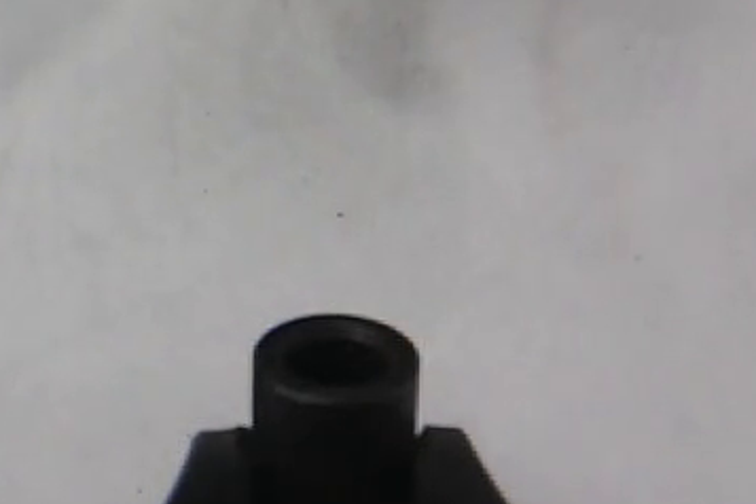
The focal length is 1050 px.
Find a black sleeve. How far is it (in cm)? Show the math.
Position in the image: (331, 496)
Opposite edges: (253, 488), (414, 488)
Size in pixels = 414 - 253 = 161 px
Real size ≈ 1.6 cm
Distance = focal length × real size / size in pixels = 1050 × 1.6 / 161 = 10.4 cm
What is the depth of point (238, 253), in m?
0.367
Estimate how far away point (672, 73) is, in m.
0.333
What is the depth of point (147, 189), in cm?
38.0
